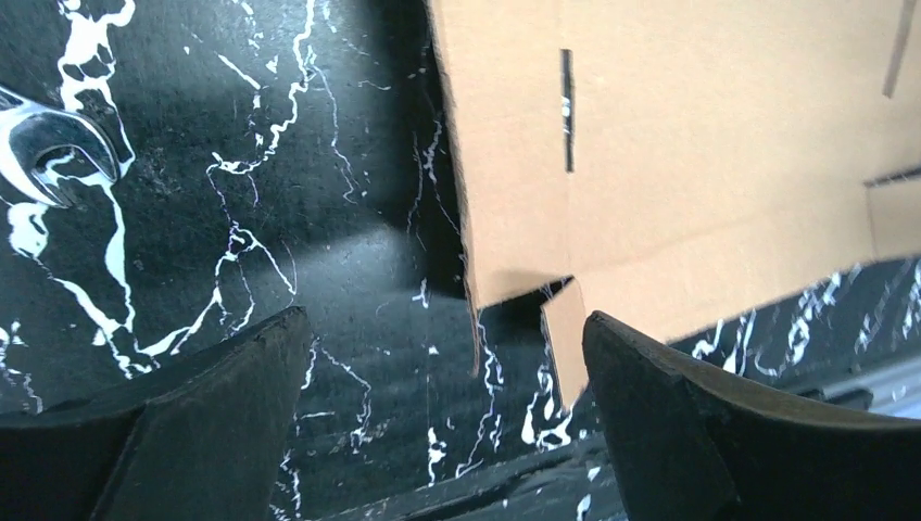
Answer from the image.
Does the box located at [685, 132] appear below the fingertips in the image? No.
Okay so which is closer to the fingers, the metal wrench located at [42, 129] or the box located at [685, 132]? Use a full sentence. If you compare the metal wrench located at [42, 129] and the box located at [685, 132], the one nearest the gripper jaws is the metal wrench.
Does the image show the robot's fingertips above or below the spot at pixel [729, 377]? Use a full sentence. The robot's fingertips appear above the spot at pixel [729, 377] in the image.
